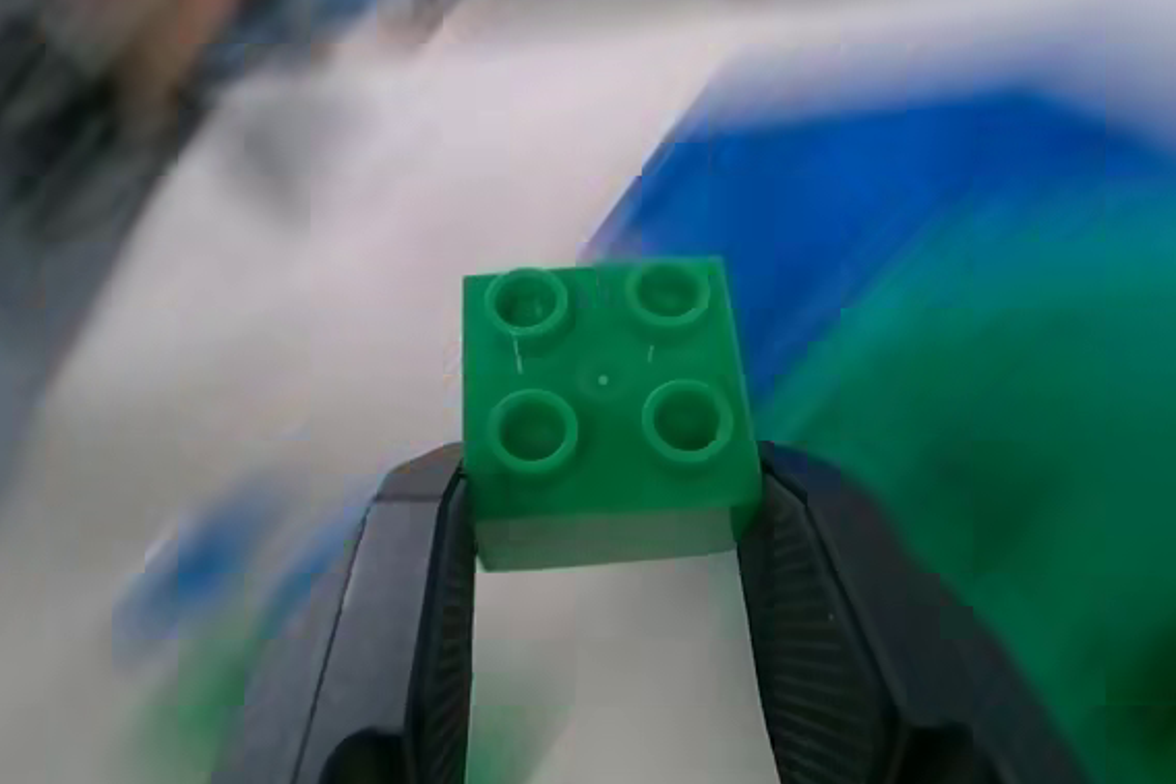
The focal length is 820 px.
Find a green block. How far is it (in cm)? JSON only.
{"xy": [609, 439], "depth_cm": 8.9}
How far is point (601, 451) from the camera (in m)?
0.088
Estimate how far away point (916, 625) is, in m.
0.061
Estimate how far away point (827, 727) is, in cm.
6.5
